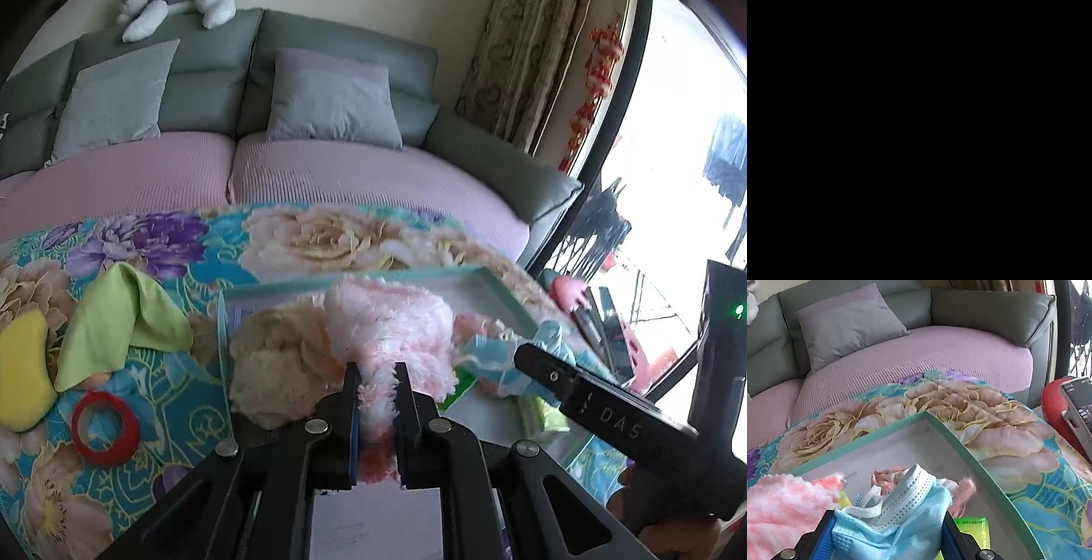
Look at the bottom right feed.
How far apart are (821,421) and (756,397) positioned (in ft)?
2.045

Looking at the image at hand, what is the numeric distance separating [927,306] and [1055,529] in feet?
3.677

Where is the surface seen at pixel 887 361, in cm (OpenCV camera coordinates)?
(-8.6, -16.7, 56.9)

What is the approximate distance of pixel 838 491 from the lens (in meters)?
0.166

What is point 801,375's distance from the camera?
2.928ft

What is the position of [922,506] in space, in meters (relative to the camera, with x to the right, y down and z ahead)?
(0.003, 0.048, 0.109)

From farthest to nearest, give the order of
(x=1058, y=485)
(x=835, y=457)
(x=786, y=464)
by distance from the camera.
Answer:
(x=786, y=464)
(x=835, y=457)
(x=1058, y=485)

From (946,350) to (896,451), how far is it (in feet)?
1.369

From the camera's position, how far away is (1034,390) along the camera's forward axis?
74.0 cm

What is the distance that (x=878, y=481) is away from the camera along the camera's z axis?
18.7 centimetres

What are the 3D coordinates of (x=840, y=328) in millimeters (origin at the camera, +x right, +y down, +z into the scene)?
(-291, -377, 723)

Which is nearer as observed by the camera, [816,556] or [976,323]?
[816,556]

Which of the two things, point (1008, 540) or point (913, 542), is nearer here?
point (913, 542)

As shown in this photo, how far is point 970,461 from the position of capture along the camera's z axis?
0.197m

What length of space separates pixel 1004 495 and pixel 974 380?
27.7 cm

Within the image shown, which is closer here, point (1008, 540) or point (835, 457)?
point (1008, 540)

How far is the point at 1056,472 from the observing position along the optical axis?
0.566 feet

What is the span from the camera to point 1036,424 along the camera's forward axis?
25.0cm

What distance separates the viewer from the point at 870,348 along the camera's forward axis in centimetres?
71.9

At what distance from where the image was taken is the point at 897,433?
10.35 inches

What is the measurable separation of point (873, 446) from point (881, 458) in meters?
0.019

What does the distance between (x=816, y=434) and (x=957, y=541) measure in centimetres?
32.9

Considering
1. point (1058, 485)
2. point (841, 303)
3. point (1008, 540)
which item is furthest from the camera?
point (841, 303)
